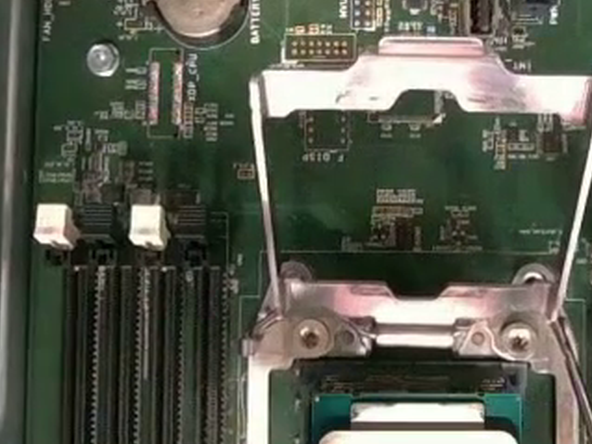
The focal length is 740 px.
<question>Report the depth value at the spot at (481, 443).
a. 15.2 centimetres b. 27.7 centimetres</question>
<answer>a</answer>
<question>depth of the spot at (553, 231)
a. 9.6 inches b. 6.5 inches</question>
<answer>b</answer>
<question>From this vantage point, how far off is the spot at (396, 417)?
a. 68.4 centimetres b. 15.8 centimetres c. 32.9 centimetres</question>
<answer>b</answer>
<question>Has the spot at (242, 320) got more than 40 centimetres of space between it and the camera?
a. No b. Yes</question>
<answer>a</answer>
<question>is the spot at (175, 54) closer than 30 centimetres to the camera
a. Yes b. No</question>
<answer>a</answer>
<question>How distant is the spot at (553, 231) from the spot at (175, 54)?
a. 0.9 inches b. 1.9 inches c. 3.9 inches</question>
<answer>c</answer>
